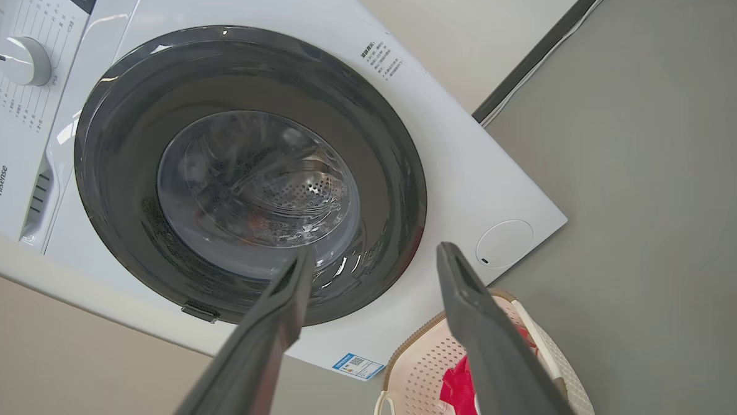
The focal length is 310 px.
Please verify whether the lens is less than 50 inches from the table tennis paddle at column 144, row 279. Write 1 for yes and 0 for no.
I'd need a view that shows the table tennis paddle, and this one doesn't.
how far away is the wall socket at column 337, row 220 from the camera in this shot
I'd need a view that shows the wall socket, and this one doesn't.
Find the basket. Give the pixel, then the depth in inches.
column 420, row 363, 22.2 inches
